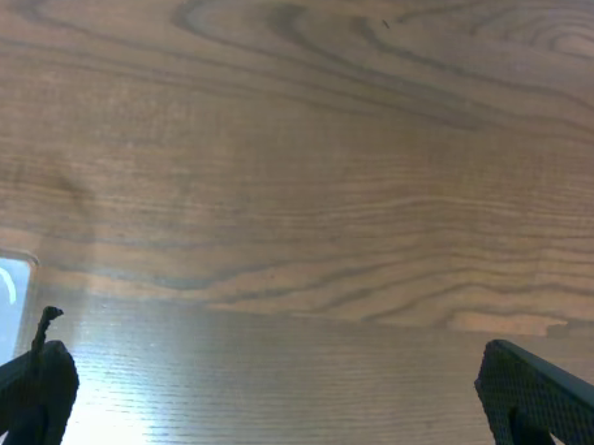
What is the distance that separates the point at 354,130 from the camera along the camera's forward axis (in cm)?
40.0

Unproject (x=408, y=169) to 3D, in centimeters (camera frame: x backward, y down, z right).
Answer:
(-40.6, -5.0, 10.5)

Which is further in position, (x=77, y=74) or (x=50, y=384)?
(x=77, y=74)

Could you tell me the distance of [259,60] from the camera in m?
0.39

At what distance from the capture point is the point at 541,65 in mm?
439

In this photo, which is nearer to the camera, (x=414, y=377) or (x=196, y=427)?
(x=196, y=427)

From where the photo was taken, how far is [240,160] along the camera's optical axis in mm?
380

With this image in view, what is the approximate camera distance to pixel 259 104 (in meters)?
0.39

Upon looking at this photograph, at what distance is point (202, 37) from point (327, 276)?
0.812 feet

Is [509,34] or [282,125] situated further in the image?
[509,34]

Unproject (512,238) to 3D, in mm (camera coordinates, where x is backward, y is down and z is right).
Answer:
(-418, 16, 208)

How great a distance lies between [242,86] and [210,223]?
12.9cm

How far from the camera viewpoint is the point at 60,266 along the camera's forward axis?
0.35 meters

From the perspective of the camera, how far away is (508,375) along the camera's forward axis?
0.286 feet

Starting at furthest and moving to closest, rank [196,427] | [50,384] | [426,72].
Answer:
1. [426,72]
2. [196,427]
3. [50,384]

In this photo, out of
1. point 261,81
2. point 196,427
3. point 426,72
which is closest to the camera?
point 196,427

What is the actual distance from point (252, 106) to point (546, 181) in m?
0.30

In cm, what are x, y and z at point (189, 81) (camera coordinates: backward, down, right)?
(-37.7, -12.8, -9.8)

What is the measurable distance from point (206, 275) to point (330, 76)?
0.22 metres

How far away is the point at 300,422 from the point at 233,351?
0.09 metres

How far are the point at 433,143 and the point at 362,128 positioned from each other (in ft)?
0.23

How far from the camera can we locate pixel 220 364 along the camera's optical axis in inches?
14.30

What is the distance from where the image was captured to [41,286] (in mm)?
343
